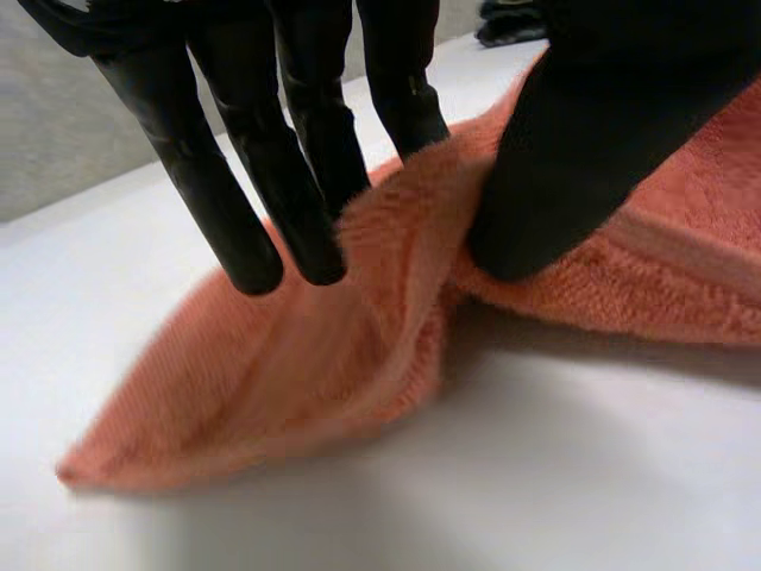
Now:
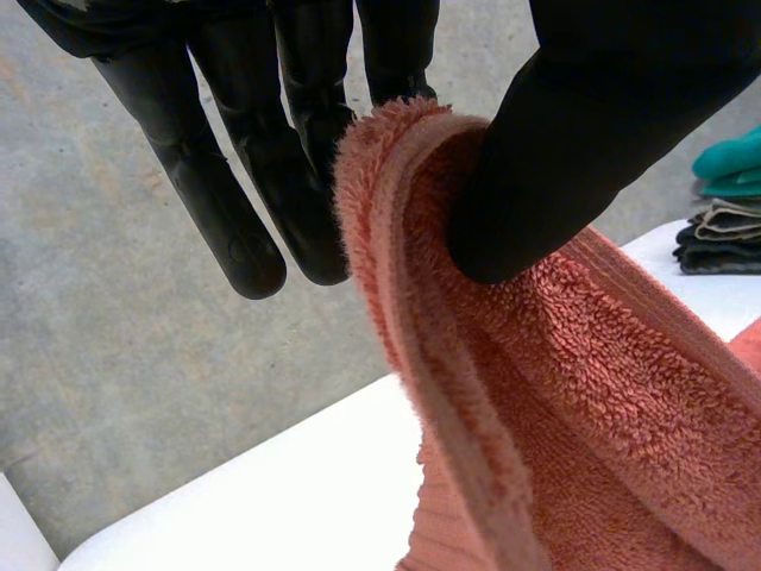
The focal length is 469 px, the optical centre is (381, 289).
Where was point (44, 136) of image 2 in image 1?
out of view
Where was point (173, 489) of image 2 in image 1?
out of view
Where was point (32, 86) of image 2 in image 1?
out of view
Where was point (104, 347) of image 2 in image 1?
out of view
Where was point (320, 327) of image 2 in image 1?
[26, 87]
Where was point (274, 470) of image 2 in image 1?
out of view
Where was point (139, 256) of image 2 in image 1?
out of view
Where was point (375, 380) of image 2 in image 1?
[127, 173]
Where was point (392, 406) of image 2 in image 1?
[138, 185]
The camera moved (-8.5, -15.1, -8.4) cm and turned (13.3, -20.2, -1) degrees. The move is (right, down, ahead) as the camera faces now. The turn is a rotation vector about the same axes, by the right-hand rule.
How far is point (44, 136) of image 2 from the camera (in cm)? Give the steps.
In image 1: out of view, so can't triangulate
Depth by eye ≈ 58.9 cm
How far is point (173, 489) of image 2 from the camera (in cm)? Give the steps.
In image 1: out of view, so can't triangulate
Depth by eye ≈ 66.8 cm
